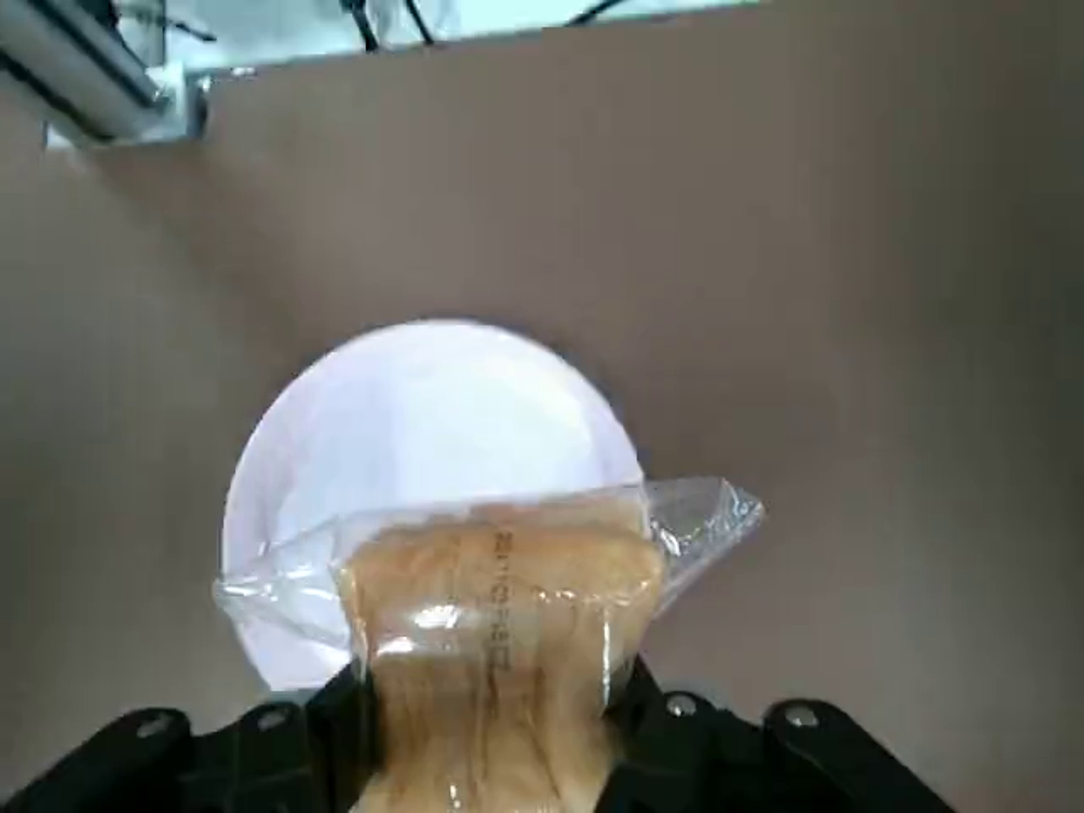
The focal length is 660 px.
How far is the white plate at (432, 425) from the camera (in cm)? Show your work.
Actual size ~ 15.7 cm
Edges: (237, 465), (591, 387)
Size in pixels = sqrt((591 - 237)**2 + (465 - 387)**2) = 362 px
Distance = focal length * actual size / size in pixels = 660 * 15.7 / 362 = 28.6 cm
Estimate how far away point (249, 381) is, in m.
0.309
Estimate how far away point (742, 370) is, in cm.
29.8
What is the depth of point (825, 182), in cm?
31.0
